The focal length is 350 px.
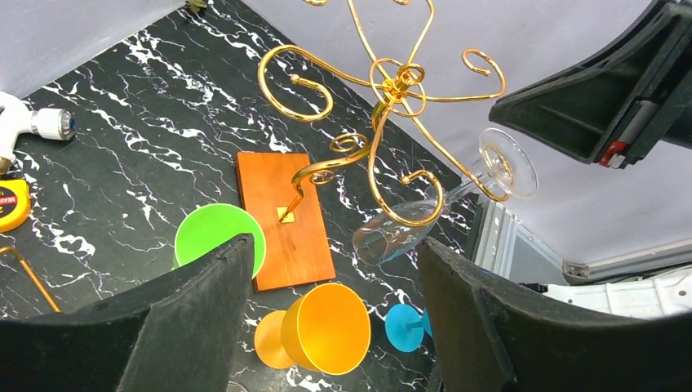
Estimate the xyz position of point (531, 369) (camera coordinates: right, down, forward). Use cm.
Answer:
(3.4, 3.0, 6.2)

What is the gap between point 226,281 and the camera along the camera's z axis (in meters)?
0.12

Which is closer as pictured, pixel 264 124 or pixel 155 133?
pixel 155 133

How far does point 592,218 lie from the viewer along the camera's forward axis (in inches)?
29.05

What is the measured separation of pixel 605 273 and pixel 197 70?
94.4cm

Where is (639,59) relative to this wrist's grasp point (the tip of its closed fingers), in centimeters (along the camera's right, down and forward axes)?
(18.4, -10.2, 6.2)

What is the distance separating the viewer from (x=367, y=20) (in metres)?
0.62

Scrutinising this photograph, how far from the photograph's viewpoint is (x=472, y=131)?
2.272ft

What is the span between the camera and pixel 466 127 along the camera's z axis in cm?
69.2

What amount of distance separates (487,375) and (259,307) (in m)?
0.44

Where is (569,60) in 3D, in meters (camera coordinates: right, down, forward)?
(0.354, -0.215, 0.538)

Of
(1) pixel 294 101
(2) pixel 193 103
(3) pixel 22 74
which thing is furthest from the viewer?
(1) pixel 294 101

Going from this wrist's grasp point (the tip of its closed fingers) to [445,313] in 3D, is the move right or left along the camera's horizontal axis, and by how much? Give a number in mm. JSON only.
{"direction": "right", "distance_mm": 36}

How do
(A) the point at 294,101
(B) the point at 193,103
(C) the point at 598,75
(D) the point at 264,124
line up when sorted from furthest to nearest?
(A) the point at 294,101, (D) the point at 264,124, (B) the point at 193,103, (C) the point at 598,75

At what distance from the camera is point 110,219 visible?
442 millimetres

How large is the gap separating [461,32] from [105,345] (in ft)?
2.11

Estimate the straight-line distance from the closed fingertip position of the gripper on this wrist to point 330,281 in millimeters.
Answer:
414

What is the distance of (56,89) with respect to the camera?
47.5cm

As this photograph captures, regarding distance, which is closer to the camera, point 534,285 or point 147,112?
point 147,112

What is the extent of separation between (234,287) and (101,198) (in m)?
0.42

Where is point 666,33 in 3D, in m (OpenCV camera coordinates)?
(0.185, -0.094, 0.198)

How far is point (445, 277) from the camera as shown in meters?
0.11

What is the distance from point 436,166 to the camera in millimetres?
773

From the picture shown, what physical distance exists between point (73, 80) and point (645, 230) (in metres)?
1.04

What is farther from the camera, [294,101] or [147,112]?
[294,101]

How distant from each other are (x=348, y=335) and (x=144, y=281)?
0.26 meters

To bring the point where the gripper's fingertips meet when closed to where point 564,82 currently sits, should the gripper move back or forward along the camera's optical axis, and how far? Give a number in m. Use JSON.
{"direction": "forward", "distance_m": 0.093}
